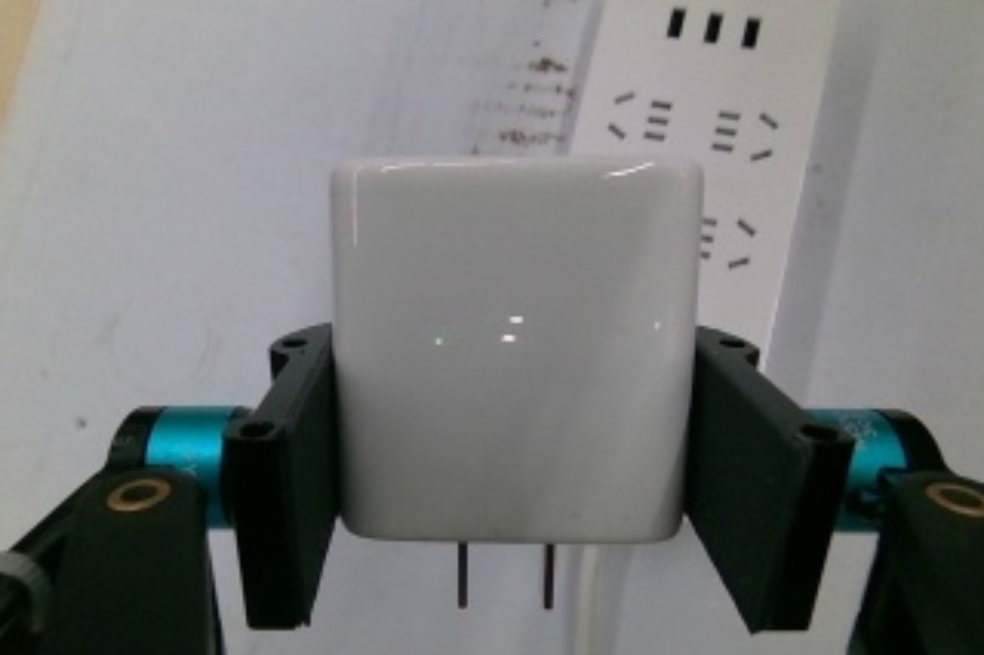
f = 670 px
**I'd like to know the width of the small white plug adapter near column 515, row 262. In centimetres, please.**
It's about 4.9 cm across.

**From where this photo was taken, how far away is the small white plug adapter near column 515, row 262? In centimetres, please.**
About 8.8 cm from the camera.

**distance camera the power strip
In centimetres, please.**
25.8 cm, roughly.

